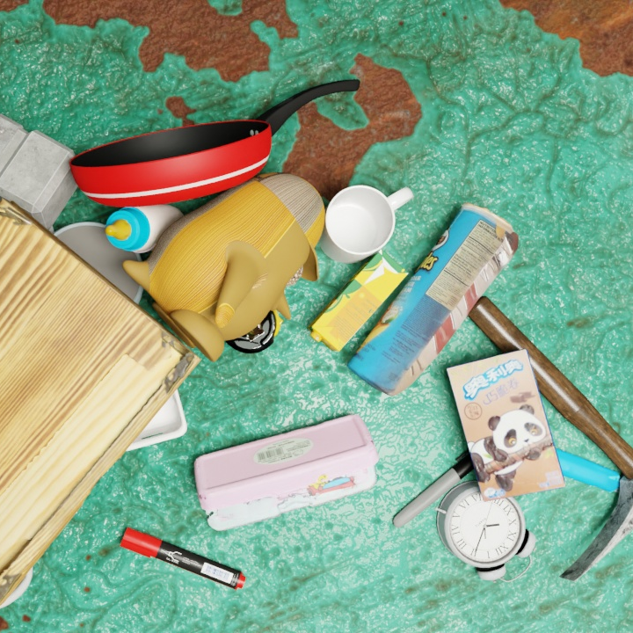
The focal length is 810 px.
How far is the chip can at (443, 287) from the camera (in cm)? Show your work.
Edges: (499, 216), (374, 386)
Real span across the line of sight ≈ 23.7 cm
Span in pixels = √((499 - 374)² + (386 - 216)²) = 211 px
Distance = focal length × real span / span in pixels = 810 × 23.7 / 211 = 91.0 cm
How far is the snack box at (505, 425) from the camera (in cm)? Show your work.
Edges: (486, 358), (524, 494)
Real span across the line of sight ≈ 15.3 cm
Span in pixels = √((524 - 486)² + (494 - 358)²) = 141 px
Distance = focal length × real span / span in pixels = 810 × 15.3 / 141 = 87.9 cm
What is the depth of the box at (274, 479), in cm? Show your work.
Edges: (198, 496), (376, 448)
Real span across the line of sight ≈ 20.6 cm
Span in pixels = √((376 - 198)² + (496 - 448)²) = 184 px
Distance = focal length × real span / span in pixels = 810 × 20.6 / 184 = 90.7 cm
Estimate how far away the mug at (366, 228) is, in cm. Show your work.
Edges: (331, 199), (411, 199)
Real span across the line of sight ≈ 8.9 cm
Span in pixels = 411 - 331 = 80 px
Distance = focal length × real span / span in pixels = 810 × 8.9 / 80 = 90.1 cm
